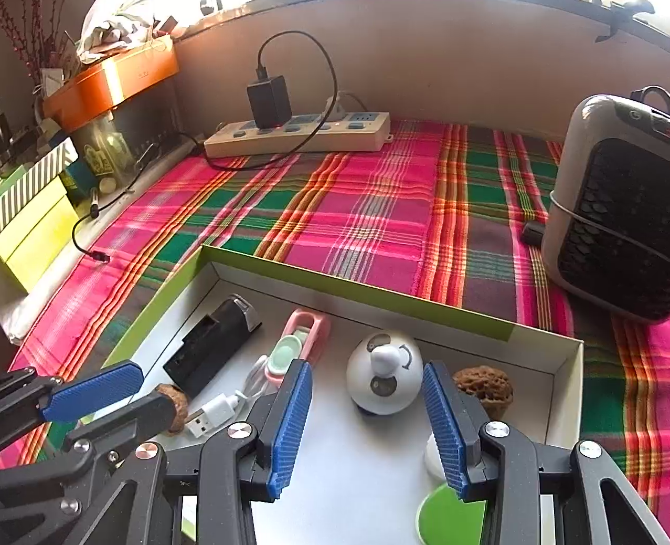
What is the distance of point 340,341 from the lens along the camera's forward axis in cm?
18.3

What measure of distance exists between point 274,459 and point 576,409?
120mm

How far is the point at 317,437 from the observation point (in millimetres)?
146

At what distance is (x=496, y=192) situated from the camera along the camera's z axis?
0.270 metres

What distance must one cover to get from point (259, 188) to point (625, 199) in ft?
1.047

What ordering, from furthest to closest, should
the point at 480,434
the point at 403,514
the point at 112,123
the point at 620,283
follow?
the point at 112,123, the point at 620,283, the point at 403,514, the point at 480,434

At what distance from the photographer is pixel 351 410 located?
0.502 feet

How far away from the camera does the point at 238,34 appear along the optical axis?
392mm

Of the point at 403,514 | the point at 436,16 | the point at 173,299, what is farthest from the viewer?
the point at 436,16

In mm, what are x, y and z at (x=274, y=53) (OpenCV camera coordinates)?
(-100, -332, 402)

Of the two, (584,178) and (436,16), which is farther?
(436,16)

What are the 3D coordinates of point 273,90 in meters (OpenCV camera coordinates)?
(-0.082, -0.230, 0.358)

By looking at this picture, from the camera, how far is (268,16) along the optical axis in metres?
0.363

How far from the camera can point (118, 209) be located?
39.6 centimetres

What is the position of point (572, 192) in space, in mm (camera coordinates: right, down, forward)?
(129, -46, 138)

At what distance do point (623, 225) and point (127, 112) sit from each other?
0.609m

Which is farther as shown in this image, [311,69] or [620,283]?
[311,69]

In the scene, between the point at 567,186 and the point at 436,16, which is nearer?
the point at 567,186

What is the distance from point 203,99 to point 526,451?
61.9 centimetres

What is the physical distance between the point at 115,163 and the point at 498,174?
555 millimetres

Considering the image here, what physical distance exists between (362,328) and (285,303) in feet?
0.179

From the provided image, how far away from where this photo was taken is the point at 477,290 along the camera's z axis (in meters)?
0.195

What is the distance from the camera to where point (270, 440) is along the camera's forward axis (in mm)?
73
